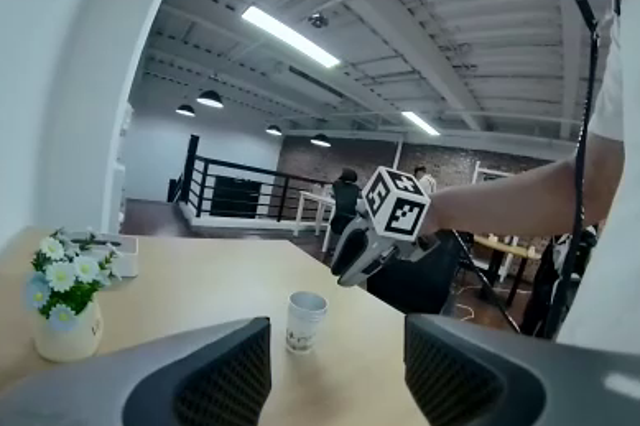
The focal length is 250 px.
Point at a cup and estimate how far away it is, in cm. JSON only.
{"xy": [306, 321], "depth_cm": 41.2}
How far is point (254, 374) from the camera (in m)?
0.090
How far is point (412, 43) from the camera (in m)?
2.333
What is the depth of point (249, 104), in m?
5.186
